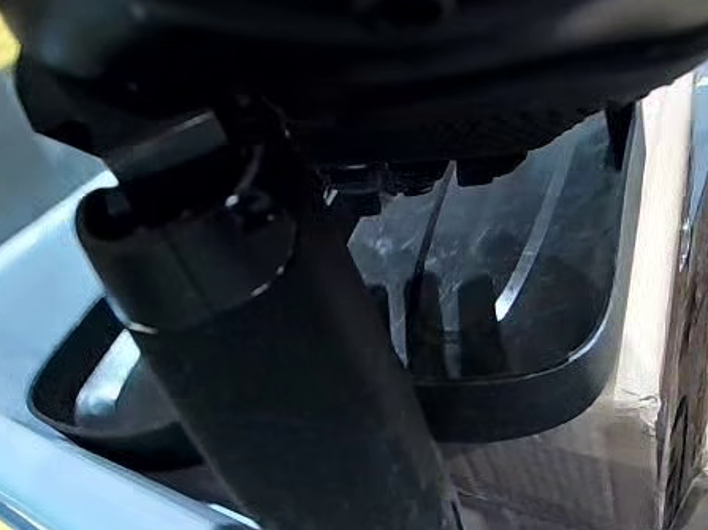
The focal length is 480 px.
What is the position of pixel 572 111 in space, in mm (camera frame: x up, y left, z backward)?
(20, -29, -64)

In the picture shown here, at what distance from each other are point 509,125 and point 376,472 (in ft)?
0.17

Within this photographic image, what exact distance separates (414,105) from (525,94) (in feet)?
0.05

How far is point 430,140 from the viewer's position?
0.219 ft

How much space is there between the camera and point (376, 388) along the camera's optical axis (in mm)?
59

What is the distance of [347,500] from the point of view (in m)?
0.06

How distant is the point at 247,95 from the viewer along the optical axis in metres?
0.06

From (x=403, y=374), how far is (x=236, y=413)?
0.02 meters

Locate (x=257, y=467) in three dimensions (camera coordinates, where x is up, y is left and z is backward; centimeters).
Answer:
(-2.6, 1.2, -5.9)

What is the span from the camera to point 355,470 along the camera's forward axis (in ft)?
0.20

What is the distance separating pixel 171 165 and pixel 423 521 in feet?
0.20

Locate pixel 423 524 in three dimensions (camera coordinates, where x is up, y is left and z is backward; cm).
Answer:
(-3.9, -1.0, -6.9)

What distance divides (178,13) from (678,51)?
0.183 ft

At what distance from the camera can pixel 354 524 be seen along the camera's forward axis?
65 millimetres

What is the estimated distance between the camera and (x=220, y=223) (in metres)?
0.05

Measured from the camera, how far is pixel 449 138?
0.219 feet

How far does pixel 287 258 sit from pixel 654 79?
5.0 centimetres

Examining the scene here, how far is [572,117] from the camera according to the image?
2.56 inches
